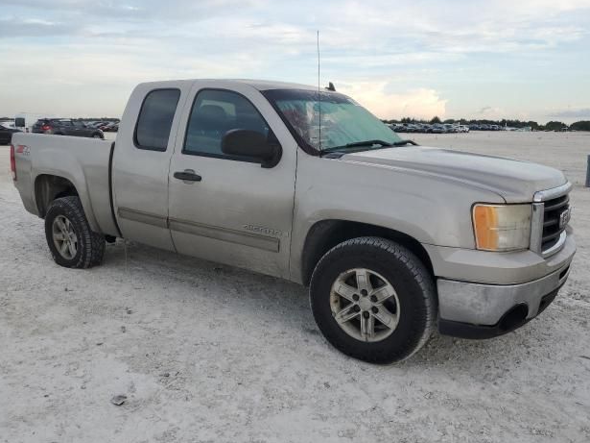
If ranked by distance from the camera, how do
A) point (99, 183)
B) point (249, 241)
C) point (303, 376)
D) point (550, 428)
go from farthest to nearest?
point (99, 183) > point (249, 241) > point (303, 376) > point (550, 428)

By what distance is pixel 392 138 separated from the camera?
15.2 feet

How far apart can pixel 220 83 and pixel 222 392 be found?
239cm

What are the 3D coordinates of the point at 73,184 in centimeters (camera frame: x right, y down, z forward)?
(-216, -36, 533)

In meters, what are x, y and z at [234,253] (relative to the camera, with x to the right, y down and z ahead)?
(-0.46, 0.24, 4.15)

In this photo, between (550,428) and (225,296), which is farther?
(225,296)

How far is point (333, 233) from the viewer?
3715 mm

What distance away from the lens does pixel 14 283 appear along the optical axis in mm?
5012

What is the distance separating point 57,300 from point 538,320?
3908 millimetres

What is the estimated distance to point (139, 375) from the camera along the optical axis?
3292 millimetres

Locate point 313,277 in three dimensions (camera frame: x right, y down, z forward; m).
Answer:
(0.12, 0.37, 3.64)

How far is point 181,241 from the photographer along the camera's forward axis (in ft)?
14.7

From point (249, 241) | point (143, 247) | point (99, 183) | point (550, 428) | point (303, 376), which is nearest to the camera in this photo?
point (550, 428)

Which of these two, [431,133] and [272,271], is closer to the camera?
[272,271]

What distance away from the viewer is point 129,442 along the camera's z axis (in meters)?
2.65

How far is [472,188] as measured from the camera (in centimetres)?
310

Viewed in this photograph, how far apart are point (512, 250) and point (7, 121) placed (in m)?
41.0

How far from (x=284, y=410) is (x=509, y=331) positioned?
141cm

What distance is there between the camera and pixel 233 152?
369 centimetres

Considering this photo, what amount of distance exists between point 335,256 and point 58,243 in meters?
3.38

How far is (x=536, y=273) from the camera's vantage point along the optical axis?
317 cm

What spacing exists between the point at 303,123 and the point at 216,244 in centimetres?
115

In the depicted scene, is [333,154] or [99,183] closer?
[333,154]
